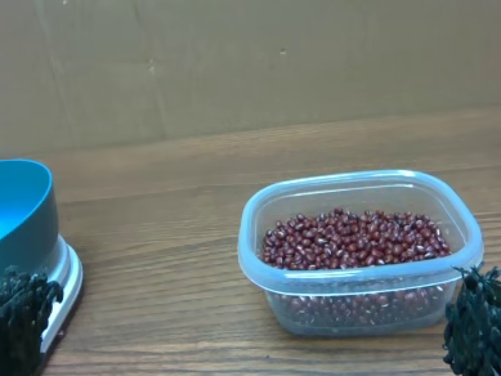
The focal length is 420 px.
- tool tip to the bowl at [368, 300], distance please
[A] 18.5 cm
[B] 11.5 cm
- A
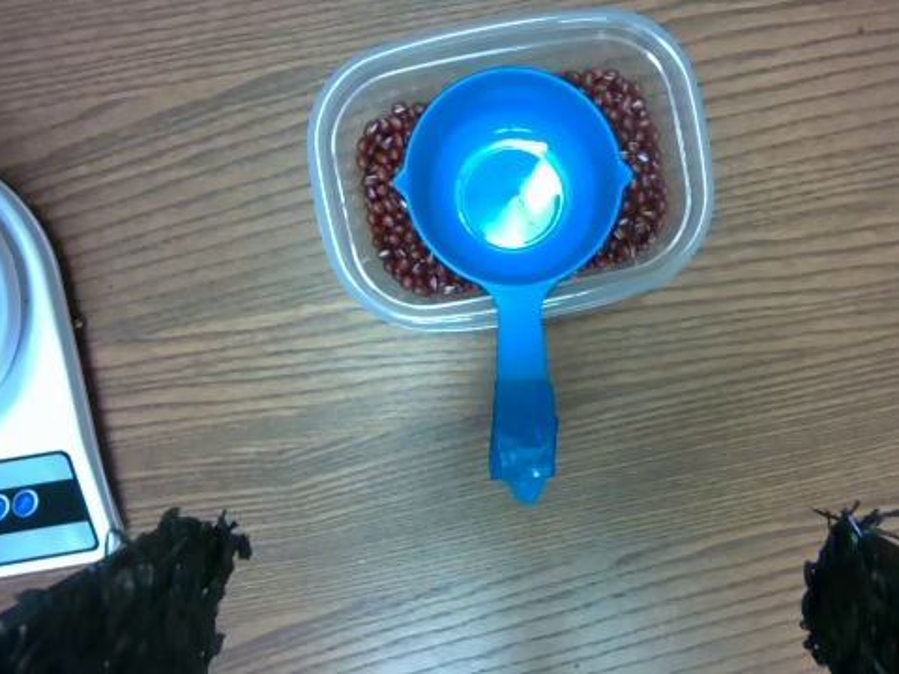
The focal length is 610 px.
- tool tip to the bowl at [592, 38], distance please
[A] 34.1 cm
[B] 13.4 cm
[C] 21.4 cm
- C
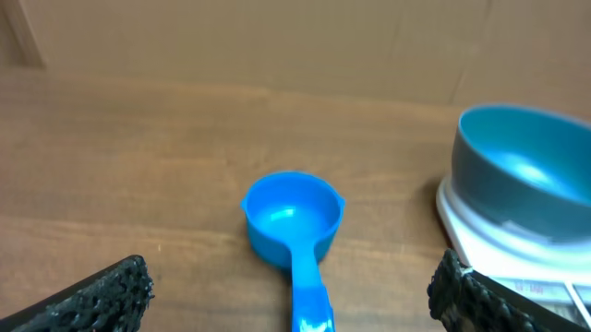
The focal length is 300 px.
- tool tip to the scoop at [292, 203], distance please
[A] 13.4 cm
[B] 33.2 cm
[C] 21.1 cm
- C
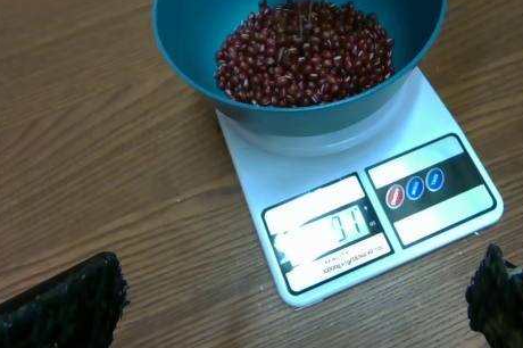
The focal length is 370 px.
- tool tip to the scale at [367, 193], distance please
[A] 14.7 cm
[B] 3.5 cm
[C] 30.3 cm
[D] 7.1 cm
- A
